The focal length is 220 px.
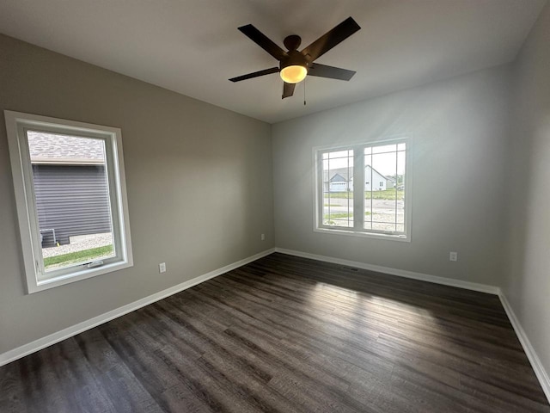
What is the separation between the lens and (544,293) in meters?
1.61

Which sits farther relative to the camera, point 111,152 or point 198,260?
point 198,260

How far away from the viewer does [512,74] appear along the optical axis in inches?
96.8

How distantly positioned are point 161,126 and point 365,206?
3.28 m

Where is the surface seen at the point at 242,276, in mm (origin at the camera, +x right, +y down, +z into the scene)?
(-524, 1139, 3607)

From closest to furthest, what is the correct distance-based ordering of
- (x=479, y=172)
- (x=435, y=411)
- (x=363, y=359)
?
(x=435, y=411)
(x=363, y=359)
(x=479, y=172)

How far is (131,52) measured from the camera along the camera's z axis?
84.0 inches

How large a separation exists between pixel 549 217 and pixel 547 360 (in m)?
0.99

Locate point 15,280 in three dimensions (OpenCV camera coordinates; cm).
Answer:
(-227, 64, 195)

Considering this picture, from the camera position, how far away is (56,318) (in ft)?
7.08

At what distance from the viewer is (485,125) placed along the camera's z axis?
105 inches

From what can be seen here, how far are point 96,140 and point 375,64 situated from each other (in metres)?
3.21

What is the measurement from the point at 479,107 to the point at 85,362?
4866mm

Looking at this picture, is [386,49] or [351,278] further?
[351,278]

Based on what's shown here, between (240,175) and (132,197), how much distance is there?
5.99 ft

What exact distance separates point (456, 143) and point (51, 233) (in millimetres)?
4722

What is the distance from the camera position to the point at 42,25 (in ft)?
5.73

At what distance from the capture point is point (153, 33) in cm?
188

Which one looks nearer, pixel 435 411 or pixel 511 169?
pixel 435 411

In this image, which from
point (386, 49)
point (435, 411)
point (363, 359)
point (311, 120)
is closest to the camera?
point (435, 411)

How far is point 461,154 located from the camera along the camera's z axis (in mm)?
2826

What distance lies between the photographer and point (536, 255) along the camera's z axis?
178 cm

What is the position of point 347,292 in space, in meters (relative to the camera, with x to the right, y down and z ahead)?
(0.97, 1.14, 2.96)
